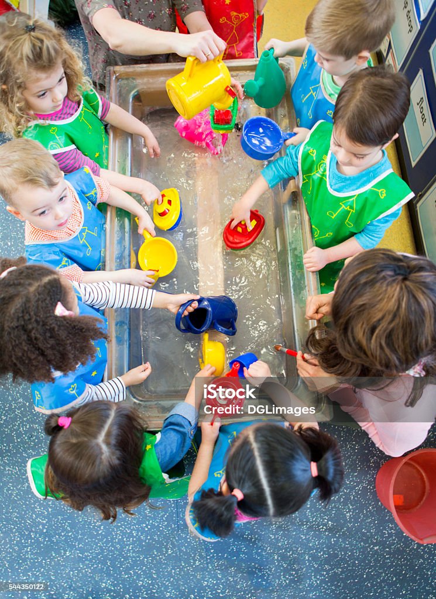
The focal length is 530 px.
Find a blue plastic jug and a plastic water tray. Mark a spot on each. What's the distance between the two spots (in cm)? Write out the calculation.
Blue plastic jug: at (209, 316), depth ≈ 132.6 cm
Plastic water tray: at (205, 250), depth ≈ 152.5 cm
Offset across the image ≈ 18.3 cm
Depth offset = 152.5 - 132.6 = 19.9 cm
Distance = √(offset across the image² + depth offset²) = √(18.3² + 19.9²) = 27.0 cm
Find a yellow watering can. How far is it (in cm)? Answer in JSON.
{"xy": [201, 86], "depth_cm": 127.3}
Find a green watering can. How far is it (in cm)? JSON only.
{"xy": [266, 81], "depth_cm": 144.7}
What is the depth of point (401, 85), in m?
1.130
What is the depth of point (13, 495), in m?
1.550
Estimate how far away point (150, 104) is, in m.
1.619
